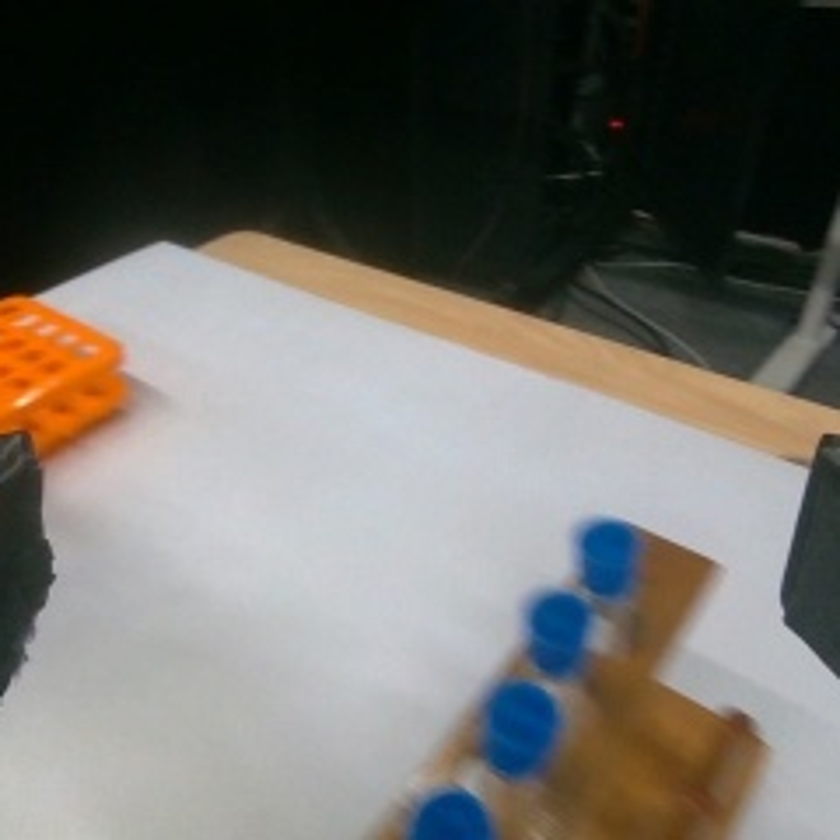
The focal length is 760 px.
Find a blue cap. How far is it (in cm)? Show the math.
Location: (607, 537)
Opposite edges: (609, 519), (609, 596)
Span in the image = 596 − 519 = 77 px
Actual span ≈ 2.0 cm
Distance = focal length × actual span / span in the image = 760 × 2.0 / 77 = 19.7 cm
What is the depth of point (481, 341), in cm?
56.5
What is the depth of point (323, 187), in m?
1.759
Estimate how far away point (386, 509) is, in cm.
39.7
